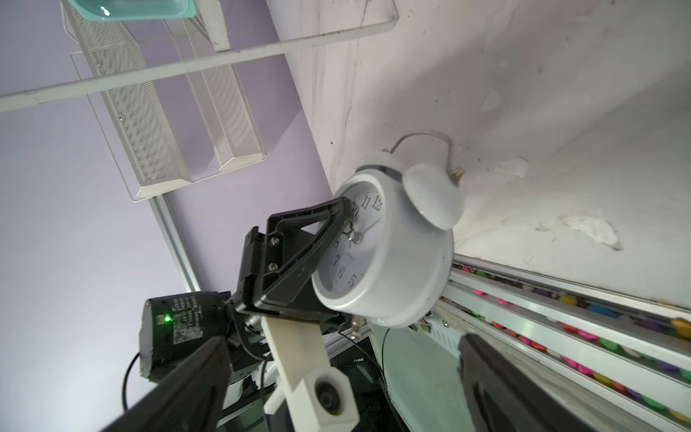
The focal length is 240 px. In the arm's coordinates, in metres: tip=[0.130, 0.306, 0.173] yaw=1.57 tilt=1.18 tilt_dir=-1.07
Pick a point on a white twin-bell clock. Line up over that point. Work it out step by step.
White twin-bell clock: at (396, 285)
Spot straight below the gripper: (604, 203)
Gap right in the image ≈ -0.014 m
Gap up in the image ≈ -0.009 m
Image right, in the arm's axes = (cos(yaw), sin(yaw)) = (cos(1.57), sin(1.57)) = (0.001, 1.000)
Image up, in the arm's axes = (-sin(yaw), cos(yaw)) = (-1.000, 0.001)
Move = gap right × image right + gap up × image up = -0.014 × (0.001, 1.000) + (-0.009) × (-1.000, 0.001) = (0.009, -0.014) m
Goal = tip + move = (0.130, 0.306) + (0.009, -0.014) = (0.139, 0.292) m
Length of the move = √(0.009² + (-0.014)²) = 0.017 m
Lined up before moving (within 0.02 m)? 0.017 < 0.02, so yes
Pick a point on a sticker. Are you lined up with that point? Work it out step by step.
Sticker: at (186, 313)
Spot straight below the gripper: (604, 203)
Gap right in the image ≈ -0.089 m
Gap up in the image ≈ -0.098 m
Image right, in the arm's axes = (cos(yaw), sin(yaw)) = (cos(1.57), sin(1.57)) = (0.001, 1.000)
Image up, in the arm's axes = (-sin(yaw), cos(yaw)) = (-1.000, 0.001)
Move = gap right × image right + gap up × image up = -0.089 × (0.001, 1.000) + (-0.098) × (-1.000, 0.001) = (0.098, -0.089) m
Goal = tip + move = (0.130, 0.306) + (0.098, -0.089) = (0.228, 0.217) m
Length of the move = √(0.098² + (-0.089)²) = 0.132 m
Lined up (within 0.02 m)? 0.132 ≥ 0.02, so no
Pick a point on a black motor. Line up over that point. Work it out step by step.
Black motor: at (156, 347)
Spot straight below the gripper: (604, 203)
Gap right in the image ≈ -0.071 m
Gap up in the image ≈ -0.092 m
Image right, in the arm's axes = (cos(yaw), sin(yaw)) = (cos(1.57), sin(1.57)) = (0.001, 1.000)
Image up, in the arm's axes = (-sin(yaw), cos(yaw)) = (-1.000, 0.001)
Move = gap right × image right + gap up × image up = -0.071 × (0.001, 1.000) + (-0.092) × (-1.000, 0.001) = (0.092, -0.071) m
Goal = tip + move = (0.130, 0.306) + (0.092, -0.071) = (0.222, 0.235) m
Length of the move = √(0.092² + (-0.071)²) = 0.116 m
Lined up before moving (within 0.02 m)? 0.116 ≥ 0.02, so no
